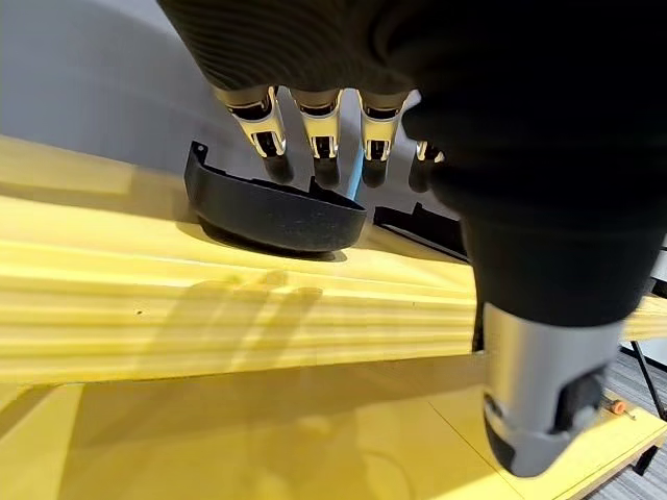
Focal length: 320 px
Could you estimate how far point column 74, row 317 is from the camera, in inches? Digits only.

3.6

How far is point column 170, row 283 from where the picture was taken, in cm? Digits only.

10.4

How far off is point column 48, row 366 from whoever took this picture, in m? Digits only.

0.092

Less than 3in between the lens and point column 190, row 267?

no

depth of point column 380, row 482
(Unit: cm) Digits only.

43.0

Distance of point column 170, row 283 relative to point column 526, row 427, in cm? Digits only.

10.3

